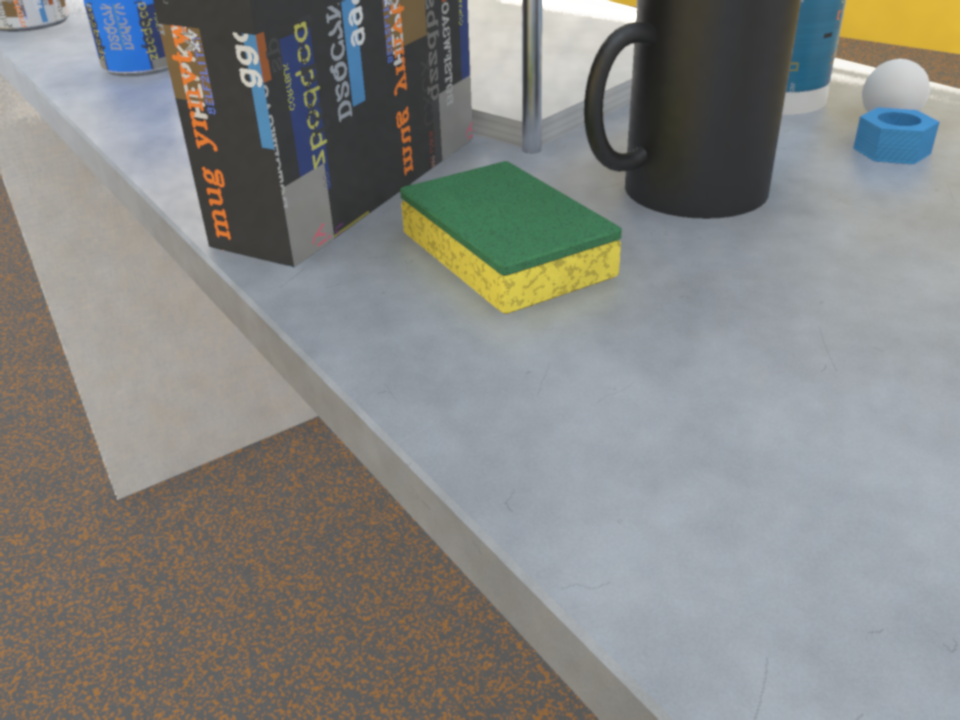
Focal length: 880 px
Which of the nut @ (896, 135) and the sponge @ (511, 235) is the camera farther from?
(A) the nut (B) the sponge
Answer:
A
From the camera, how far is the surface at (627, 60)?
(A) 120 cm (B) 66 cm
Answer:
B
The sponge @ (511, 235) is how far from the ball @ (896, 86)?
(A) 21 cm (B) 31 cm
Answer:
B
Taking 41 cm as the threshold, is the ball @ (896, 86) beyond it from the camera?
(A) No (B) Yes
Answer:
B
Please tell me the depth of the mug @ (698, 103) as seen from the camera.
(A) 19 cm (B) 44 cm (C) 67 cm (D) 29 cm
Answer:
B
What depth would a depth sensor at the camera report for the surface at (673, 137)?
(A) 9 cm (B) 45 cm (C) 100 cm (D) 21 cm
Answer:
B
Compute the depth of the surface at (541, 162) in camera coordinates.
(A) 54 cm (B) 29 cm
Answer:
A
